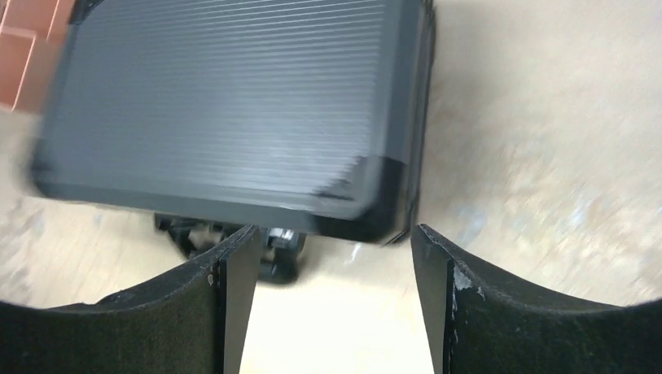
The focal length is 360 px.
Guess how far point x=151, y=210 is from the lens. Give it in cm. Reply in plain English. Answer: The z-distance from the camera to point x=151, y=210 is 27.9 cm.
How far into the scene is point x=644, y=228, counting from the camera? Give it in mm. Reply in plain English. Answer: The camera is separated from point x=644, y=228 by 247 mm.
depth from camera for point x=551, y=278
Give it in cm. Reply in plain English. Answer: Point x=551, y=278 sits 26.4 cm from the camera.
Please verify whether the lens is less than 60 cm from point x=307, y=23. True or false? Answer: True.
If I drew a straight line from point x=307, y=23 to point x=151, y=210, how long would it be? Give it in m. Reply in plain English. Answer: The vector from point x=307, y=23 to point x=151, y=210 has a length of 0.184 m.
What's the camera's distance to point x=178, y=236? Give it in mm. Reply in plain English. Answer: In camera coordinates, point x=178, y=236 has a depth of 342 mm.
